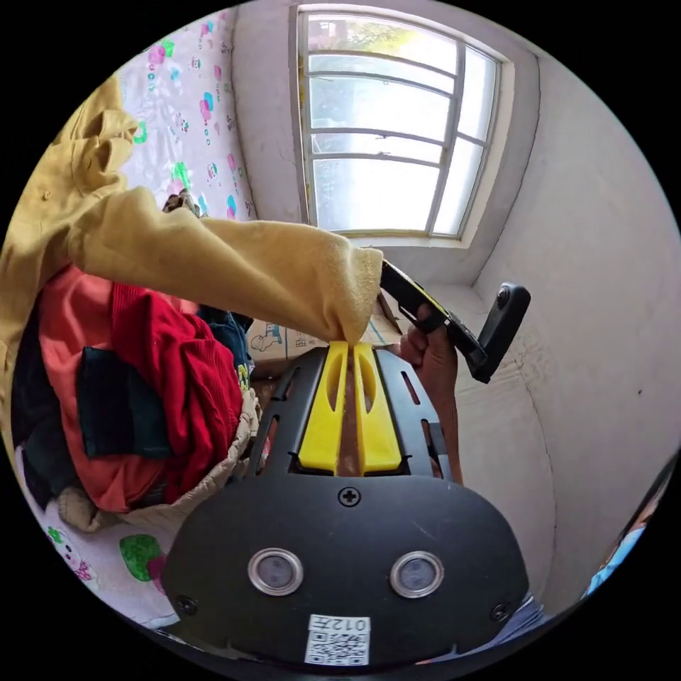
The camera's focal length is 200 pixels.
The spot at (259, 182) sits 1.1 metres from the camera.
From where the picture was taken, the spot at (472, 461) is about 1.3 metres away.
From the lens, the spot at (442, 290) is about 2.4 metres away.
